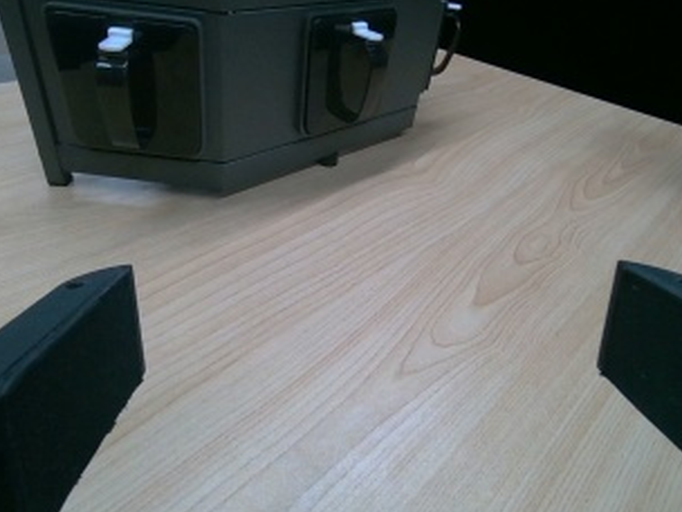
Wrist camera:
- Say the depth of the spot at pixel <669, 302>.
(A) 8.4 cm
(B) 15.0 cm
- (A)
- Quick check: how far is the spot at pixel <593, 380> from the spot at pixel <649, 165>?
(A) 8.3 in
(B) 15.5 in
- (B)
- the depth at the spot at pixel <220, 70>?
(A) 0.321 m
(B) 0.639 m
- (A)
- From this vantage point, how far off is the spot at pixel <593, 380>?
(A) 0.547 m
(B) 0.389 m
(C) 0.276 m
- (C)
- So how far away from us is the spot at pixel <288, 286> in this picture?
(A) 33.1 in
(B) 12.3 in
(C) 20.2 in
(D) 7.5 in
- (B)
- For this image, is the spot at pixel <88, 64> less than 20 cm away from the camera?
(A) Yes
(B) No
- (B)
